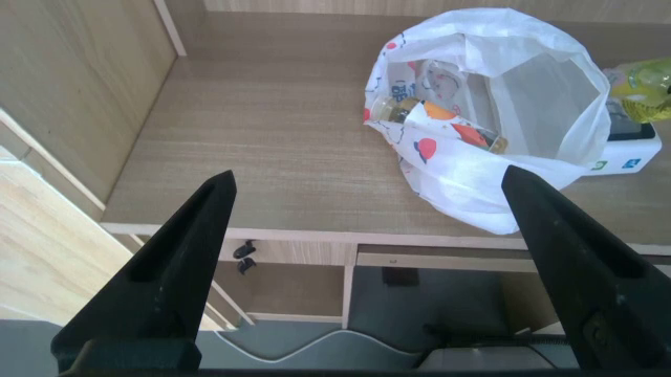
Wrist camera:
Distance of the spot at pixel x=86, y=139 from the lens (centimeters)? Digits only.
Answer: 39.2
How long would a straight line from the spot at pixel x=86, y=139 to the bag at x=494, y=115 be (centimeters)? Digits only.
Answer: 53.5
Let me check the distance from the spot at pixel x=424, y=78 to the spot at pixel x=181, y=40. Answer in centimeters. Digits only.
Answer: 40.5
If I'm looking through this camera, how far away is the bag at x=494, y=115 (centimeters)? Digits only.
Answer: 50.4
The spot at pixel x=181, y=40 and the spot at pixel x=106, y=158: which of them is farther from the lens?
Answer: spot at pixel x=181, y=40
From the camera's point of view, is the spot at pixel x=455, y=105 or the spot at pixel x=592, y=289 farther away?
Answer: spot at pixel x=455, y=105
